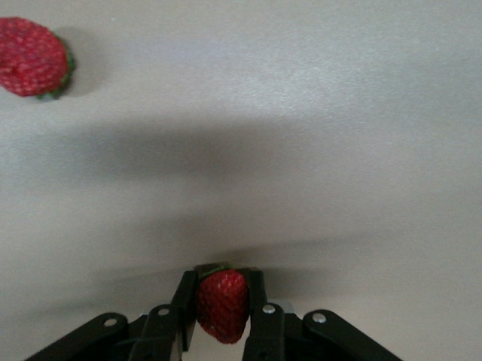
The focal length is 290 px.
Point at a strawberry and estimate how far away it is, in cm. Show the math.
Position in the image: (35, 58)
Opposite edges: (37, 24), (37, 95)
Size in the image = 95 − 24 = 71 px
Physical size ≈ 3.0 cm
Distance = focal length × physical size / size in the image = 290 × 3.0 / 71 = 12.3 cm
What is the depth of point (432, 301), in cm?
16.3
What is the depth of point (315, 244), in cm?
15.6
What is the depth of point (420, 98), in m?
0.140
